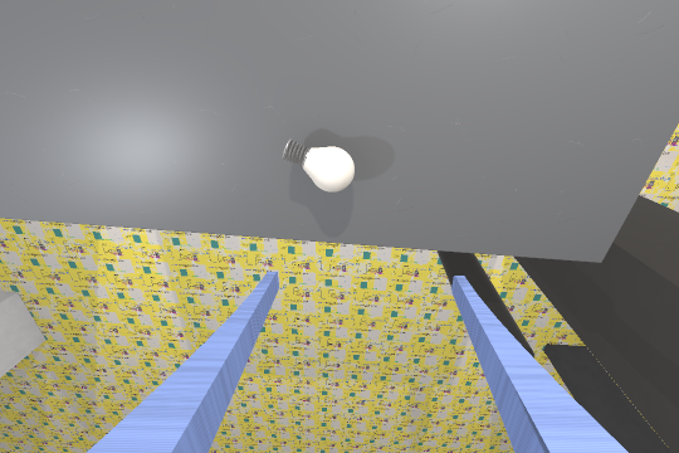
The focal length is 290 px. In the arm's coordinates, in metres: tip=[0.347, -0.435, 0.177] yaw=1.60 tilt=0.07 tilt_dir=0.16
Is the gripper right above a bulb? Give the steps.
Bulb: at (322, 165)
Where the gripper would land: (365, 164)
Gap right in the image: about -0.049 m
Gap up in the image: about 0.011 m
Image right, in the arm's axes = (cos(yaw), sin(yaw)) = (cos(1.60), sin(1.60)) = (-0.029, 1.000)
Image up, in the arm's axes = (-sin(yaw), cos(yaw)) = (-1.000, -0.029)
Move = gap right * image right + gap up * image up = -0.049 * (-0.029, 1.000) + 0.011 * (-1.000, -0.029) = (-0.010, -0.049) m
Target = tip + move = (0.347, -0.435) + (-0.010, -0.049) = (0.337, -0.484) m
Length of the move = sqrt((-0.010)^2 + (-0.049)^2) = 0.050 m
Lined up (within 0.02 m)? 0.050 >= 0.02, so no
